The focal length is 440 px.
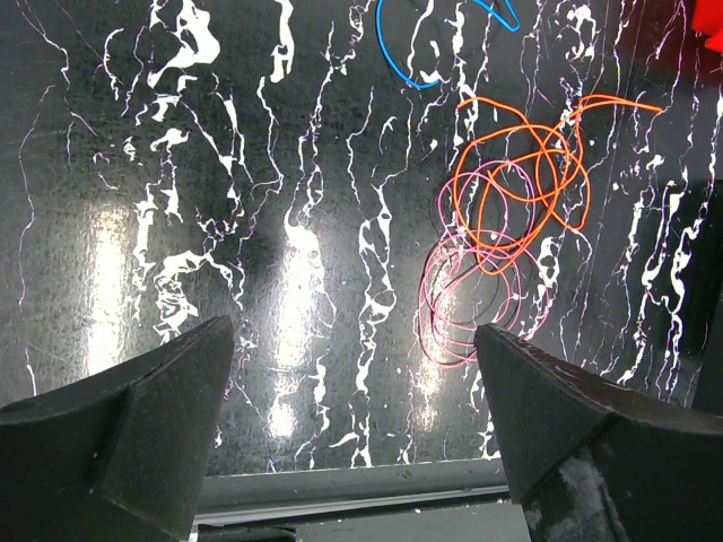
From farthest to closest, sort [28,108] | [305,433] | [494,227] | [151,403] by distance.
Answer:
[494,227], [305,433], [28,108], [151,403]

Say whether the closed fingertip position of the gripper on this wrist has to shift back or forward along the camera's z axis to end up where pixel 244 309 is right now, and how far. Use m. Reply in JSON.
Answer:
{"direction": "forward", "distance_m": 0.151}

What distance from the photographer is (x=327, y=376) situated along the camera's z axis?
0.328 meters

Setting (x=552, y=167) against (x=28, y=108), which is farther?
(x=552, y=167)

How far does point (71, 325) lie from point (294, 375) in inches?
5.70

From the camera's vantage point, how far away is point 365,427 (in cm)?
34.5

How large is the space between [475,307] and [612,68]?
0.240m

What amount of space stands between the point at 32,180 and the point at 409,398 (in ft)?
0.962

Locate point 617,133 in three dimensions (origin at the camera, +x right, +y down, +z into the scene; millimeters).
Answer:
(226, -126, 388)

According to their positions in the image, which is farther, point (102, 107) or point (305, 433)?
point (305, 433)

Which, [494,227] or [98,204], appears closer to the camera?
[98,204]

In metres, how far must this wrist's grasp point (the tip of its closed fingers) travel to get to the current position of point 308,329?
0.174

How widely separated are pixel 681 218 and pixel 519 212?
7.79 inches

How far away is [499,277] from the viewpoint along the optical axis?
367 mm

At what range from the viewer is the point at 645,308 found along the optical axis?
1.418 ft

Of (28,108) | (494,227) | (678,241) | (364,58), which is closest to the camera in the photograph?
(28,108)

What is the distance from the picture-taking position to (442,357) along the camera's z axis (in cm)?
36.0

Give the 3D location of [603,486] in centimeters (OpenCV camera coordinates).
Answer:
(4.2, 3.7, 7.5)

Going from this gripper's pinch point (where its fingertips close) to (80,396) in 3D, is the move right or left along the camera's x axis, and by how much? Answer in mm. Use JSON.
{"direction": "left", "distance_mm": 48}

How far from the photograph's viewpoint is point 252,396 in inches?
12.25

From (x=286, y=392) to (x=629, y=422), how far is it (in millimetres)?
275

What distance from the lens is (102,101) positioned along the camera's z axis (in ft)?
0.833

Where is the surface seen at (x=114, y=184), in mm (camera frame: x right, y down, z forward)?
(-149, -54, 262)

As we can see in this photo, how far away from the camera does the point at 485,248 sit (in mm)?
358

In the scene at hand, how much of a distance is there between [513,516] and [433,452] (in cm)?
11.9

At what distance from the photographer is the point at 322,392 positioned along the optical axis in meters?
0.329

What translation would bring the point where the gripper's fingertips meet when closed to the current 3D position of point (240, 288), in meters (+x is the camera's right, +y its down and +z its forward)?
(-0.081, -0.010, 0.148)
